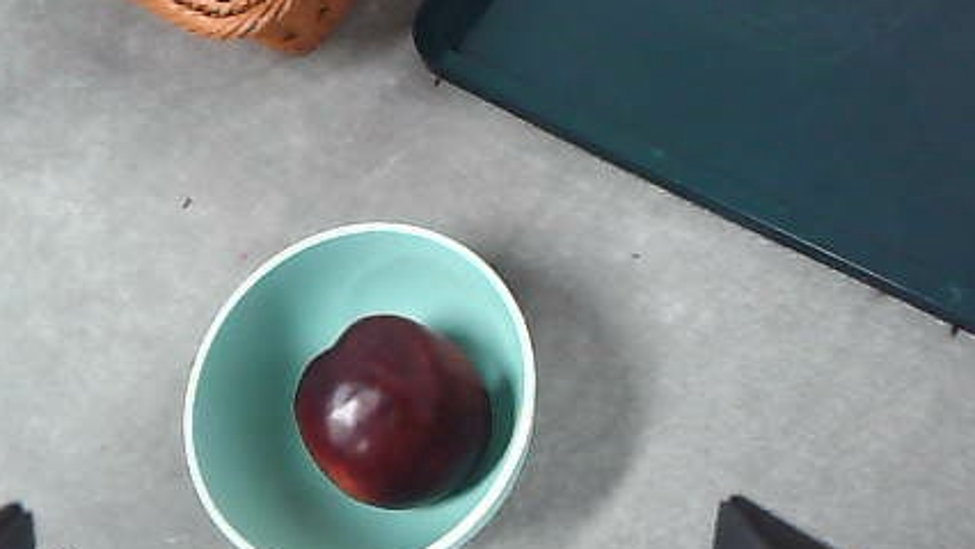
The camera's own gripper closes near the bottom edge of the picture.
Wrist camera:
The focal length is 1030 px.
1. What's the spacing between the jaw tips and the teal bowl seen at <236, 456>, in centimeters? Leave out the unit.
25.1
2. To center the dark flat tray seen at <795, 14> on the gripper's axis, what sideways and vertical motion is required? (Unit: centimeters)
right by 15.6 and up by 2.6
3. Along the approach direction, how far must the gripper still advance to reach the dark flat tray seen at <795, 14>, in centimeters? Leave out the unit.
29.3
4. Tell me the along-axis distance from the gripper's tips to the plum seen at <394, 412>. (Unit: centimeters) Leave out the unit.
18.0
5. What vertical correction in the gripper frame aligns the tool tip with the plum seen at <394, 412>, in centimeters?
down by 8.1
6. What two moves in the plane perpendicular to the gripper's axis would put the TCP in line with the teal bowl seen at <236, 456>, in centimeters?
left by 5.0 and down by 11.8
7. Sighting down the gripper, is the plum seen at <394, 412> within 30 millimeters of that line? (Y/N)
N
